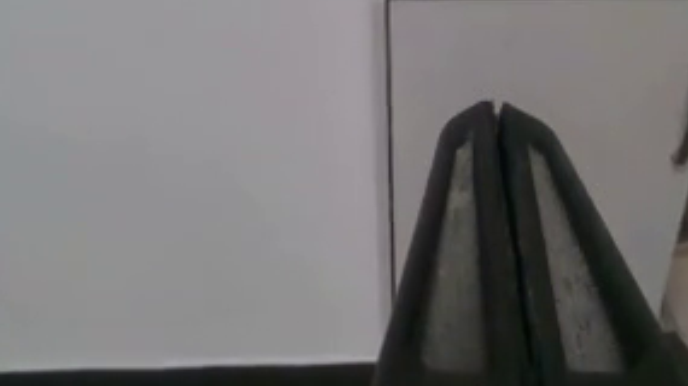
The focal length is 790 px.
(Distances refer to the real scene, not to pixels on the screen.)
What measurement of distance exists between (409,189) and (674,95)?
0.563 feet

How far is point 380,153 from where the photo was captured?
48.3 cm

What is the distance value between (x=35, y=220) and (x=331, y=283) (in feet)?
0.993

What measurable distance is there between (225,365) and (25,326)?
0.219 meters

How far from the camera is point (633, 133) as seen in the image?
475 mm

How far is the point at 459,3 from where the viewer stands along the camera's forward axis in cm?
42.6

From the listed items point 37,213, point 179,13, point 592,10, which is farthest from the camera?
point 37,213

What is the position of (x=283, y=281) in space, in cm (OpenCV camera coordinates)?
(-6.1, 9.3, 86.6)

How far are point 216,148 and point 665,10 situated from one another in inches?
17.97

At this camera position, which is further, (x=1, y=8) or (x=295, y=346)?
(x=295, y=346)

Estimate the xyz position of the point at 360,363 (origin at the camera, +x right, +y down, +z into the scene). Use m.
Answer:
(0.022, 0.196, 0.929)

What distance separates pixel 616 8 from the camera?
42.6 cm

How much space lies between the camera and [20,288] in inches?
34.76

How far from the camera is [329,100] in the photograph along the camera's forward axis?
73.0 centimetres

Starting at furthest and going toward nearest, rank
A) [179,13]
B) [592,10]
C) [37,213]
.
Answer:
[37,213]
[179,13]
[592,10]

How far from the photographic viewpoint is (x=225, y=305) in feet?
2.918

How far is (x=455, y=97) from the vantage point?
461 mm

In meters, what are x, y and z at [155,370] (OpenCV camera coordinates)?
(-0.211, 0.202, 0.945)

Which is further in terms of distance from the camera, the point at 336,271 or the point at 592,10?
the point at 336,271

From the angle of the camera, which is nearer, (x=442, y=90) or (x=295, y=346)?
(x=442, y=90)

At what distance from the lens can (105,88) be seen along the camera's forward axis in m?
0.733

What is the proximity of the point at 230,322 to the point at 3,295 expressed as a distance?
0.777 ft

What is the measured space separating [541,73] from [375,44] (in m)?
0.099
